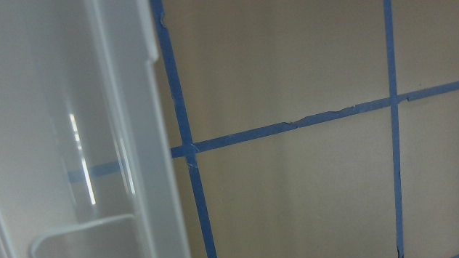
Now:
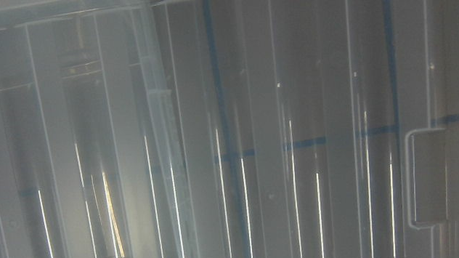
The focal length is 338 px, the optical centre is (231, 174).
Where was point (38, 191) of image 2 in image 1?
out of view
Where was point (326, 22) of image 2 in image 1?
out of view
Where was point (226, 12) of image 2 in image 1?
out of view
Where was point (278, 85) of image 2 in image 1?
out of view
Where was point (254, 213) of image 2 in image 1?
out of view
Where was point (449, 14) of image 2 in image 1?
out of view
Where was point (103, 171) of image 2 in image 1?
out of view
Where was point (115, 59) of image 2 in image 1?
out of view
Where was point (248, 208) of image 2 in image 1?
out of view
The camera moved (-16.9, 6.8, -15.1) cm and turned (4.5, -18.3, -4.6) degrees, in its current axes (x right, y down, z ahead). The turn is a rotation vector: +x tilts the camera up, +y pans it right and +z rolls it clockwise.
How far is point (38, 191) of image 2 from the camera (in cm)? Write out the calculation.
Same point in image 1: out of view, so can't triangulate
Depth by eye ≈ 48.3 cm
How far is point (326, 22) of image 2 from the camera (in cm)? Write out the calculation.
Same point in image 1: out of view, so can't triangulate
Depth by eye ≈ 45.1 cm
